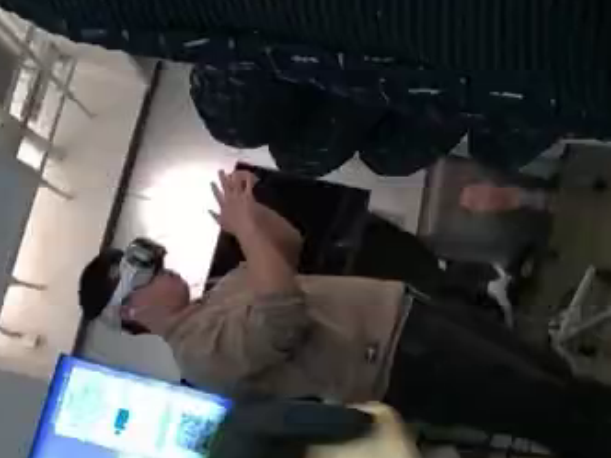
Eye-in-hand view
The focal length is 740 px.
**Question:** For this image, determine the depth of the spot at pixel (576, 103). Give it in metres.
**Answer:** 0.071 m.

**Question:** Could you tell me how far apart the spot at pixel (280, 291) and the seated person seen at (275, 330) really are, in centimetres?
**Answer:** Best guess: 6.8 cm.

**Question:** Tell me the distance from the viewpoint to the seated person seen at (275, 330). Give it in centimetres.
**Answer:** 126.1 cm or so.

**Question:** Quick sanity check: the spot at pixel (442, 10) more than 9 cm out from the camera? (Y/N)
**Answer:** N

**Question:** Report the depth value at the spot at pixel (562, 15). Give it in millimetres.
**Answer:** Maybe 68 mm.

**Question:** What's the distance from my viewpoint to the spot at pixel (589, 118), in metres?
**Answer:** Maybe 0.072 m.

